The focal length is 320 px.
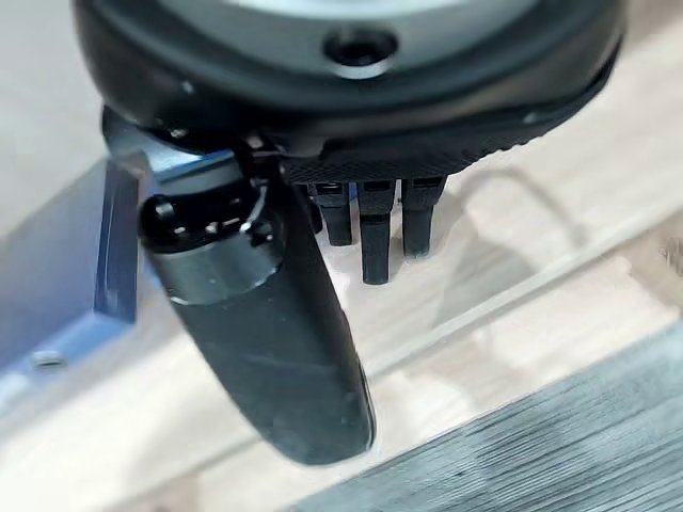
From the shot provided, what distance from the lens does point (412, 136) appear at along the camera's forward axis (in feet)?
0.177

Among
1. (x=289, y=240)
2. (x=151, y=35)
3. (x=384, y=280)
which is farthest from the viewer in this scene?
(x=384, y=280)

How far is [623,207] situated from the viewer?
0.491ft

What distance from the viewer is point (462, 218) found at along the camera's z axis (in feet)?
0.570

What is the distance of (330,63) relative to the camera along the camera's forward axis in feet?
0.149

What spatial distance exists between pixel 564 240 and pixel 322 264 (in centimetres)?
13.5

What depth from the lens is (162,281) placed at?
2.64 inches

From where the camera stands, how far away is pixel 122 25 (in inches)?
1.76

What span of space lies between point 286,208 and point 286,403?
60 mm

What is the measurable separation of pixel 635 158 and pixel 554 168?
34 millimetres

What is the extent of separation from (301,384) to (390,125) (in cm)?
7.0

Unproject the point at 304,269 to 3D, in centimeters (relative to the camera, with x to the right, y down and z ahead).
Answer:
(-0.8, 0.1, 7.2)

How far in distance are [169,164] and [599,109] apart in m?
0.204

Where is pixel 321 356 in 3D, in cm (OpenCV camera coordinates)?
(-0.5, 2.4, 8.6)

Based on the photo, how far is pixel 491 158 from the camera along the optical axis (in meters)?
0.176

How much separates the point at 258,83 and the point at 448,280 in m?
0.144

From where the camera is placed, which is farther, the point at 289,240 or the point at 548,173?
the point at 548,173

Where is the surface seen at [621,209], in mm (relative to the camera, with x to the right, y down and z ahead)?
(131, -27, 150)

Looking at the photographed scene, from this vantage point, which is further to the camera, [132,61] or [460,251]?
[460,251]

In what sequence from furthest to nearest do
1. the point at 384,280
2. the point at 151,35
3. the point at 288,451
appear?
the point at 384,280
the point at 288,451
the point at 151,35

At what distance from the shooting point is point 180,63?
0.045 meters

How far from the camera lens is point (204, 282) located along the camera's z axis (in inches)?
2.49

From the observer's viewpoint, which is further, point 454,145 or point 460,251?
point 460,251
